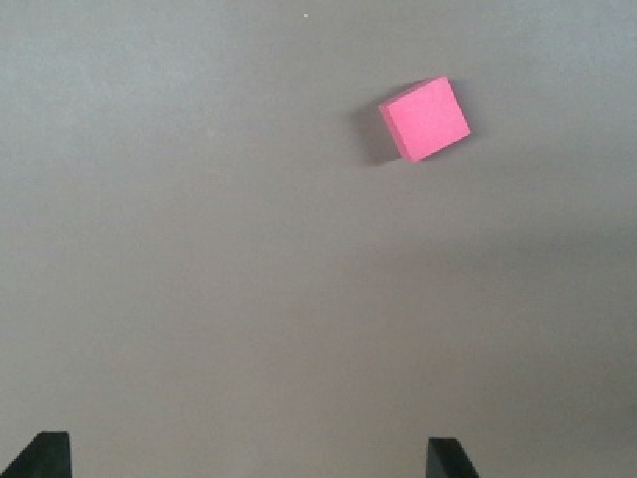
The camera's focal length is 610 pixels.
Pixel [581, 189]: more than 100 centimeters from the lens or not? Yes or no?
no
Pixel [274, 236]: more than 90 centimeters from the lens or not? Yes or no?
no
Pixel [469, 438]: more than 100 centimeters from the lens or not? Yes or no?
no
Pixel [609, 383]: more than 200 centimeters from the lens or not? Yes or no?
no
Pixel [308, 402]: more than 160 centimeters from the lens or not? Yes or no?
no
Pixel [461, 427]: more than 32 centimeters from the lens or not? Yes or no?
yes
